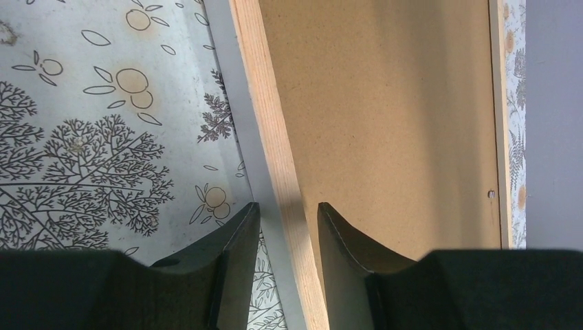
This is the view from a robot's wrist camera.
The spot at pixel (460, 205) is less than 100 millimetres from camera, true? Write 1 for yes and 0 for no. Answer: 0
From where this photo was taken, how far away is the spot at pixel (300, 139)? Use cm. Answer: Roughly 16.1 centimetres
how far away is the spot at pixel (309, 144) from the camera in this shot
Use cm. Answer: Roughly 16.5 centimetres
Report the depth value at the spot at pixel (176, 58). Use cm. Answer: Roughly 12.5 centimetres
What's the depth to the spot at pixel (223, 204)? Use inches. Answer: Roughly 5.6 inches
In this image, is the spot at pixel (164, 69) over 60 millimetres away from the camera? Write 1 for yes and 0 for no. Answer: 1
